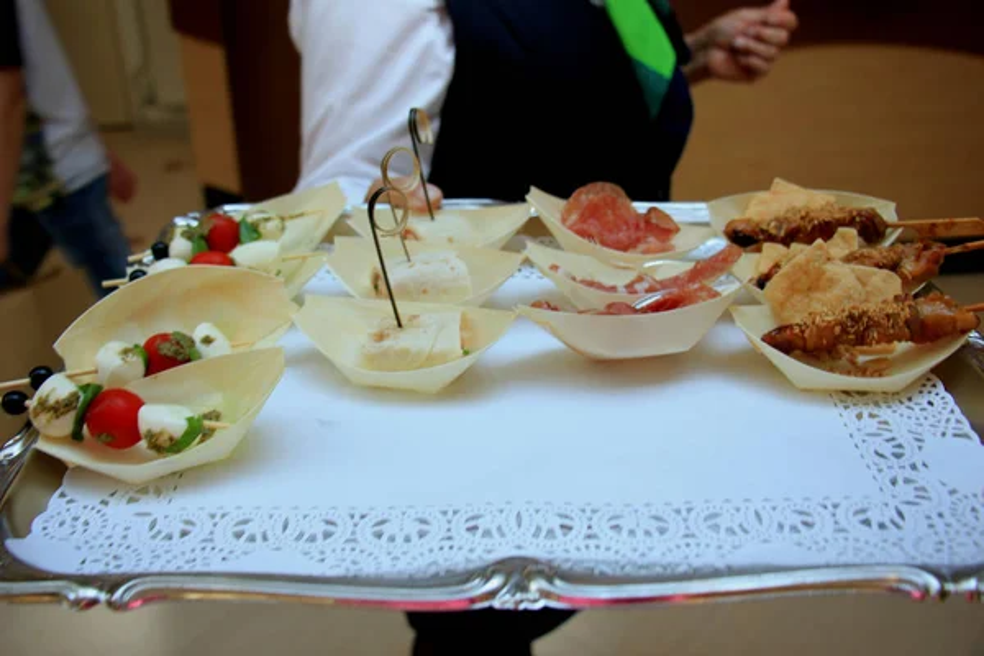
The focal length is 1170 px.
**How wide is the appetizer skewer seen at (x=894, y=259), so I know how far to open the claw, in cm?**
2.4

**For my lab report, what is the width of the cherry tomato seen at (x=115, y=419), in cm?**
2.5

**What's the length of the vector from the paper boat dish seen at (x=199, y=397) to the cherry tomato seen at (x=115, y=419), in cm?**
4.4

